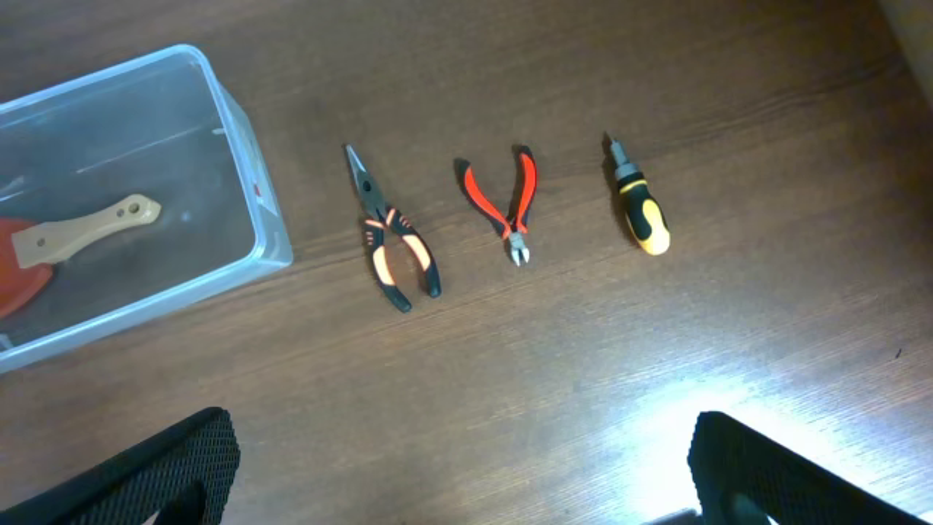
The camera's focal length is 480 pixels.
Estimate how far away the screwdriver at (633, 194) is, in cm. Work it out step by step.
True size ≈ 11.0 cm
Edges: (610, 148), (662, 252)
Size in pixels = √((662 − 610)² + (252 − 148)²) = 116 px
Depth = focal length × true size ÷ size in pixels = 480 × 11.0 ÷ 116 = 45.5 cm
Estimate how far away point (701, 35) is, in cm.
47.8
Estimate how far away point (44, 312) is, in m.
0.440
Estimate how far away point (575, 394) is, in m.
0.429
